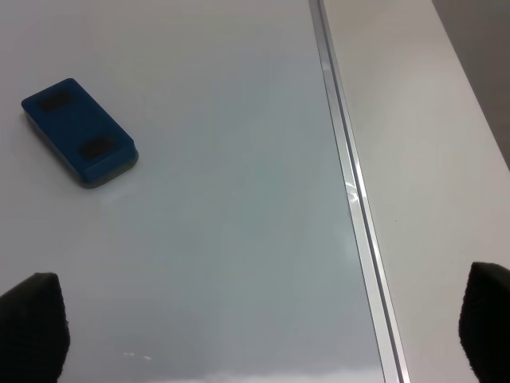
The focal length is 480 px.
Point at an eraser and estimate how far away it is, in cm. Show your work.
Location: (78, 132)
Edge pixels: (54, 152), (104, 111)
Apparent size = sqrt((104 - 54)^2 + (152 - 111)^2) = 65 px
Physical size: about 5.7 cm
Distance from the camera = focal length * physical size / apparent size = 480 * 5.7 / 65 = 42.1 cm
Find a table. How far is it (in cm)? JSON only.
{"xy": [430, 159], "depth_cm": 46.5}
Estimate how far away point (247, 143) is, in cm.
46.6
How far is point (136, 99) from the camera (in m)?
0.493
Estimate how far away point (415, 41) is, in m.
0.576
